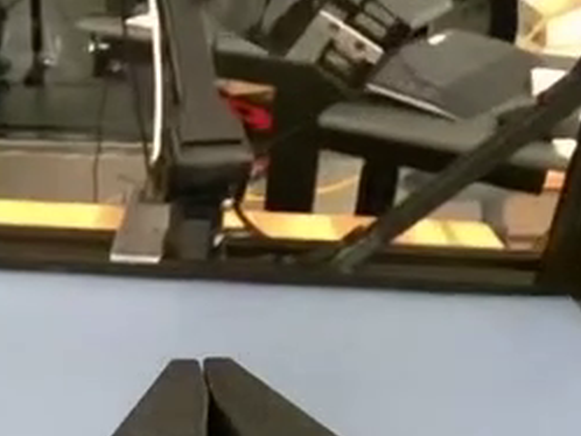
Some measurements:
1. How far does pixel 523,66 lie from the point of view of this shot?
134.6 centimeters.
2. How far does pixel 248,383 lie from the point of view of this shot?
9.5 centimeters.
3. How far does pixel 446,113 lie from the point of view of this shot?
110.7 centimeters.
